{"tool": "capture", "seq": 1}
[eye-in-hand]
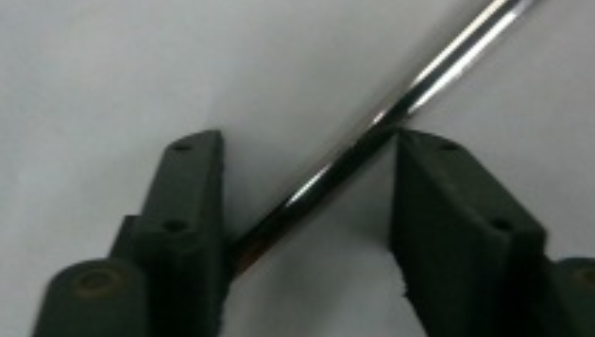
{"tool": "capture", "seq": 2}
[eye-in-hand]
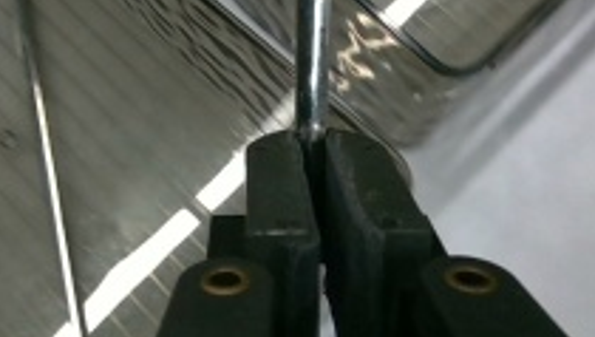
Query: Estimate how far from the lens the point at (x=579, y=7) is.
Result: About 10.5 in
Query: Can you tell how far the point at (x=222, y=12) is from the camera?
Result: About 7.1 in
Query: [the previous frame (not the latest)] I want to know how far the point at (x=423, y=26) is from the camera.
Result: About 4.1 in
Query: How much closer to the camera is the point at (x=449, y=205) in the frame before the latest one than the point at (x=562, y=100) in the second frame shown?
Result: 7.1 in
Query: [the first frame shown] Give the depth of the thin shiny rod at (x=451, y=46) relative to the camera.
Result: About 4.2 in
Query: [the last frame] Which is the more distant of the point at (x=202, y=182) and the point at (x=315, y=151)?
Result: The point at (x=202, y=182)
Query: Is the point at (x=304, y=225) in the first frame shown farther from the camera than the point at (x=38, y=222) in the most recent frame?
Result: No
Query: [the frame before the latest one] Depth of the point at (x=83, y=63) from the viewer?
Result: About 4.1 in
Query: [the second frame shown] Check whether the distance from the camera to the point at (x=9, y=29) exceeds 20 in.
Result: No
